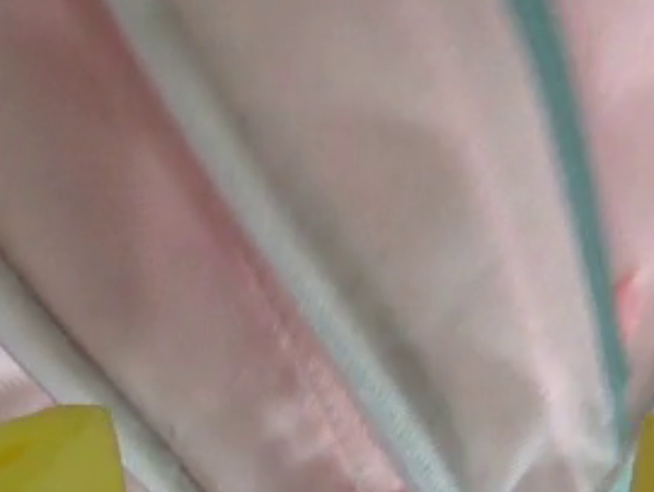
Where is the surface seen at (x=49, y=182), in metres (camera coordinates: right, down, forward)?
(-0.037, -0.009, 0.127)

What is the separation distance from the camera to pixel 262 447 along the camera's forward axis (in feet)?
0.51

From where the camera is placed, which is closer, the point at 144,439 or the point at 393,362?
the point at 144,439

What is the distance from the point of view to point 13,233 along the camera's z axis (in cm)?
12.5

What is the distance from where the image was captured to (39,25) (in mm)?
122

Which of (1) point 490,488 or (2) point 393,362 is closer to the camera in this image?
(2) point 393,362

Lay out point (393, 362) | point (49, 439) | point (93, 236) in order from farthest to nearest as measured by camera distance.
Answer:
point (393, 362) → point (93, 236) → point (49, 439)

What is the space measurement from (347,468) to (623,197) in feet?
0.29

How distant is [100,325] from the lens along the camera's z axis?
134mm

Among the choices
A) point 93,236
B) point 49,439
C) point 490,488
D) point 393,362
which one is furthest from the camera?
point 490,488

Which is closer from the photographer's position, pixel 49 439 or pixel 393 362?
pixel 49 439

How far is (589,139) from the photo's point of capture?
19.1 centimetres

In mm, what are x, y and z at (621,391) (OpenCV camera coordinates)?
(67, 33, 216)

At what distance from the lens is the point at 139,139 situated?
13.2cm

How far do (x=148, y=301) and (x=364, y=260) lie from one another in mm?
34

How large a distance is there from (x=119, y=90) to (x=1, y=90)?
15mm

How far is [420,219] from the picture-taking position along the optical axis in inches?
6.06

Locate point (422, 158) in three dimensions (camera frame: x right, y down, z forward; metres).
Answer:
(0.015, -0.014, 0.151)

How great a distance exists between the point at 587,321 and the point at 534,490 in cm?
3.6

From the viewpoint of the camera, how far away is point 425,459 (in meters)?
0.16

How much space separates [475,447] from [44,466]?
0.356ft

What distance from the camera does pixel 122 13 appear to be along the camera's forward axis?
0.12m

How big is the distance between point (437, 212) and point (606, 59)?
0.07 metres
